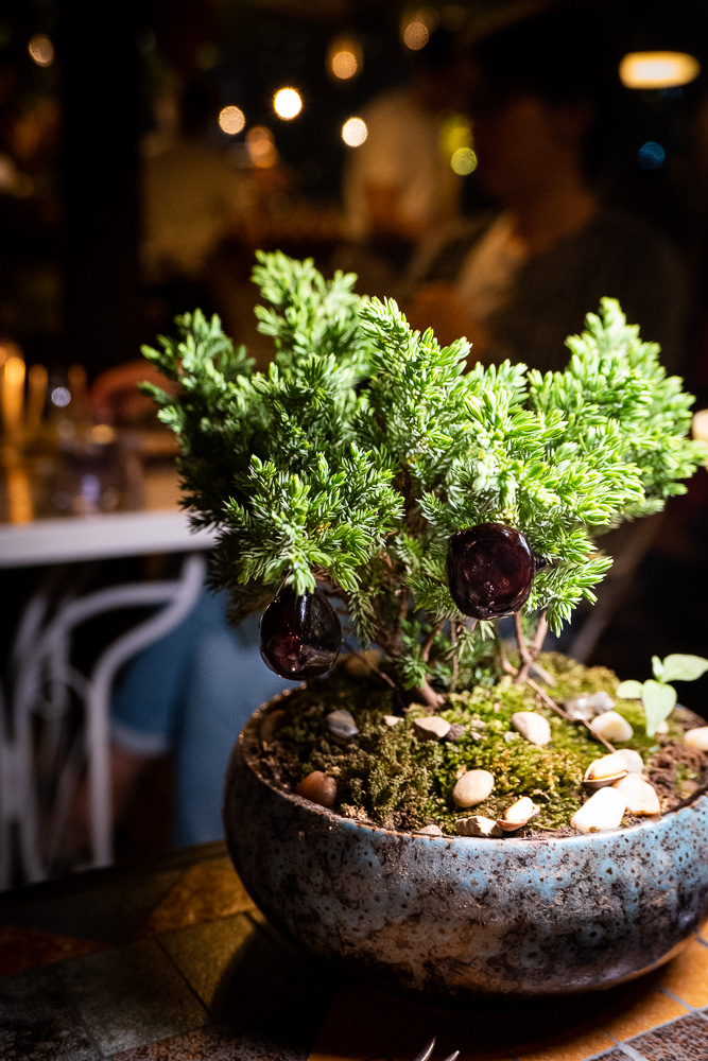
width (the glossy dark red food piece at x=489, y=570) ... 3 centimeters
